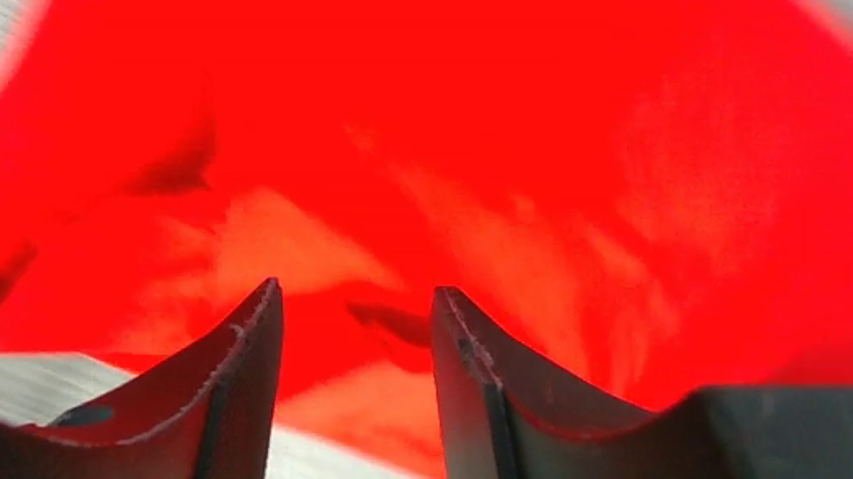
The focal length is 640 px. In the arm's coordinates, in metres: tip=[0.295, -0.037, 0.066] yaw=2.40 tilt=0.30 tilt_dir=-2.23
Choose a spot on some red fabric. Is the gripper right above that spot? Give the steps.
Red fabric: at (368, 62)
Where the gripper would land: (367, 173)
Gap right in the picture: about 0.001 m
Gap up in the picture: about 0.036 m
Picture right, in the arm's axes = (cos(yaw), sin(yaw)) = (cos(2.40), sin(2.40)) = (-0.737, 0.675)
Picture up, in the arm's axes = (-sin(yaw), cos(yaw)) = (-0.675, -0.737)
Move = gap right * picture right + gap up * picture up = 0.001 * (-0.737, 0.675) + 0.036 * (-0.675, -0.737) = (-0.025, -0.026) m
Target = tip + move = (0.295, -0.037) + (-0.025, -0.026) = (0.270, -0.063) m
Distance to move = sqrt((-0.025)^2 + (-0.026)^2) = 0.036 m
Lined up (within 0.02 m)? 0.036 >= 0.02, so no
